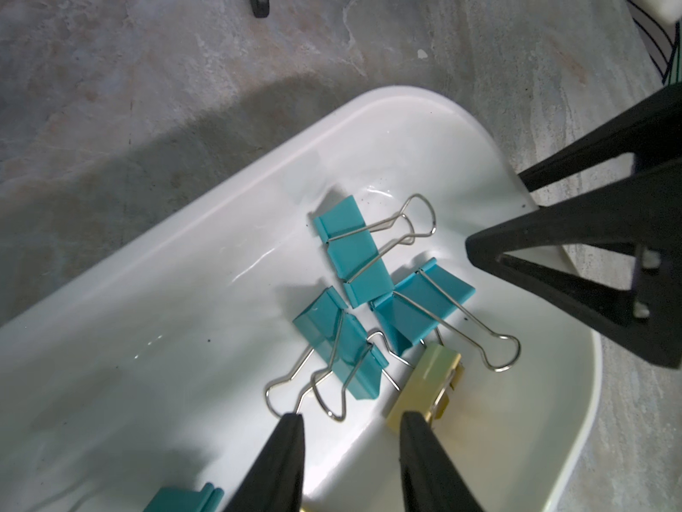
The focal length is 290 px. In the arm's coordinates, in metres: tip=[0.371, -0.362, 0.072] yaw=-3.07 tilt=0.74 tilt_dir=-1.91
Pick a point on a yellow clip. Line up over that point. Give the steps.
Yellow clip: pixel (438, 370)
Going straight down, the gripper lands at: (314, 390)
Error right in the picture ≈ 0.067 m
Error up in the picture ≈ 0.007 m
Picture right, in the arm's axes = (cos(yaw), sin(yaw)) = (cos(-3.07), sin(-3.07)) = (-0.997, -0.072)
Picture up, in the arm's axes = (-sin(yaw), cos(yaw)) = (0.072, -0.997)
Move = error right × picture right + error up × picture up = 0.067 × (-0.997, -0.072) + 0.007 × (0.072, -0.997) = (-0.066, -0.012) m
Target = tip + move = (0.371, -0.362) + (-0.066, -0.012) = (0.305, -0.374) m
Length of the move = √((-0.066)² + (-0.012)²) = 0.067 m
Lined up before the move (within 0.02 m)? 0.067 ≥ 0.02, so no
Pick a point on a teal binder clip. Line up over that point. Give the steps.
Teal binder clip: pixel (341, 226)
Going straight down, the gripper lands at: (314, 390)
Error right in the picture ≈ 0.009 m
Error up in the picture ≈ 0.078 m
Picture right, in the arm's axes = (cos(yaw), sin(yaw)) = (cos(-3.07), sin(-3.07)) = (-0.997, -0.072)
Picture up, in the arm's axes = (-sin(yaw), cos(yaw)) = (0.072, -0.997)
Move = error right × picture right + error up × picture up = 0.009 × (-0.997, -0.072) + 0.078 × (0.072, -0.997) = (-0.003, -0.078) m
Target = tip + move = (0.371, -0.362) + (-0.003, -0.078) = (0.368, -0.440) m
Length of the move = √((-0.003)² + (-0.078)²) = 0.078 m
Lined up before the move (within 0.02 m)? 0.078 ≥ 0.02, so no
